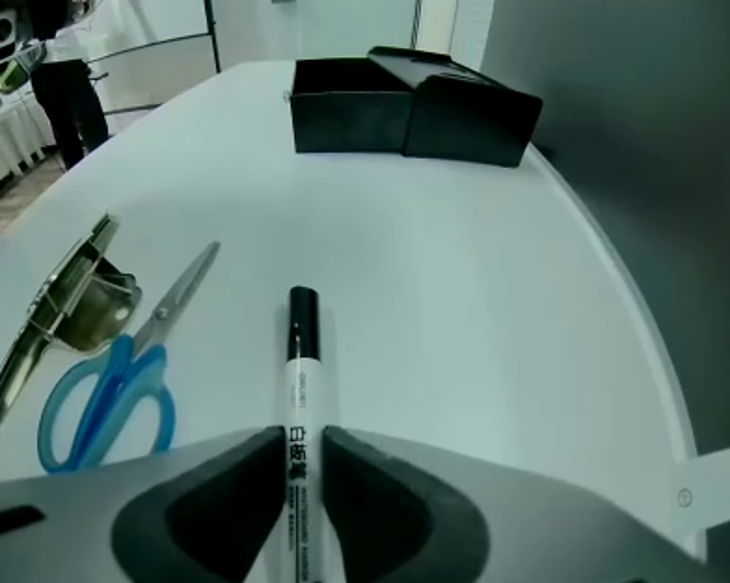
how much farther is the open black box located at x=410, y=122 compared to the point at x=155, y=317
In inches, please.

About 4.9 inches.

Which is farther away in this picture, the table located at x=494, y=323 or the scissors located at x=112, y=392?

The table.

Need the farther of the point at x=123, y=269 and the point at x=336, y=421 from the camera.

The point at x=123, y=269.

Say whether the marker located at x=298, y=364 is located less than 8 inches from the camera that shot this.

Yes.

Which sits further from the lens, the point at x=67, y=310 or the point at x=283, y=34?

The point at x=283, y=34.

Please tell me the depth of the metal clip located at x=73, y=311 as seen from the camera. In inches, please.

About 4.3 inches.

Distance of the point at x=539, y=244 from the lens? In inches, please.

About 8.5 inches.

